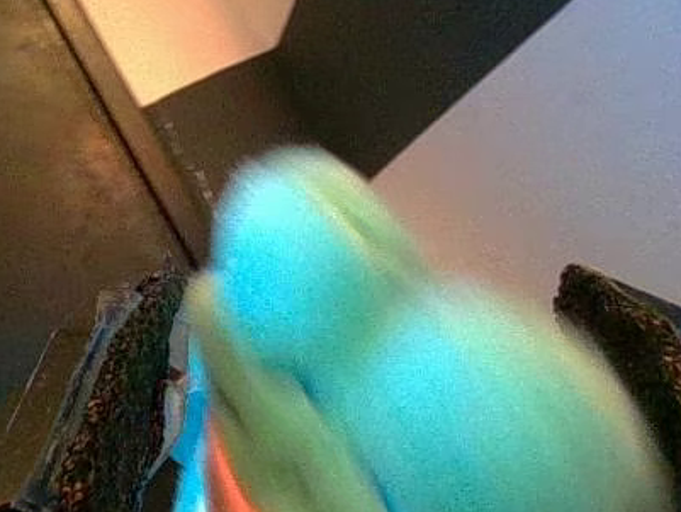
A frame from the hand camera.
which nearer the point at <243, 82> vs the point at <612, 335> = the point at <612, 335>
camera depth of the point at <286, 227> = 85 mm
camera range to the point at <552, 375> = 77 mm
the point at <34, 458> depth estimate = 69 mm
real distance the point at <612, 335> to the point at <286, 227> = 44 mm
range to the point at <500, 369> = 73 mm
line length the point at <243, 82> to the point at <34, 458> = 780 mm
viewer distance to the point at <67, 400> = 76 mm
